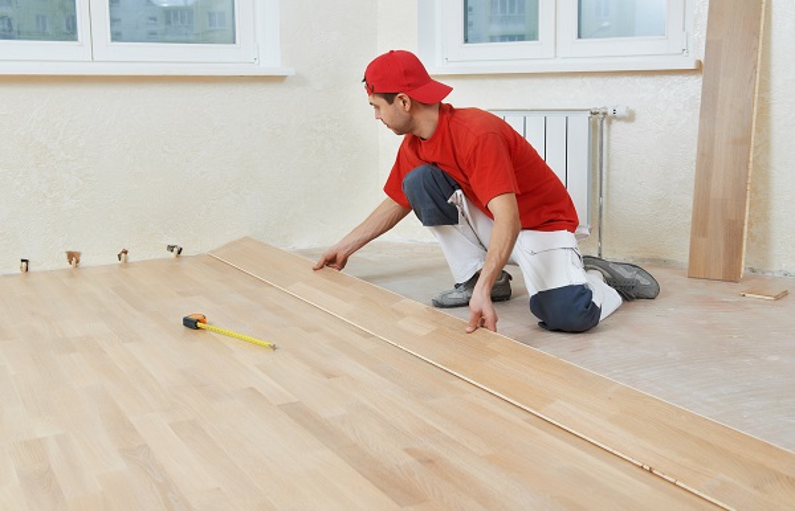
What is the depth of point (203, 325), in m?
3.019
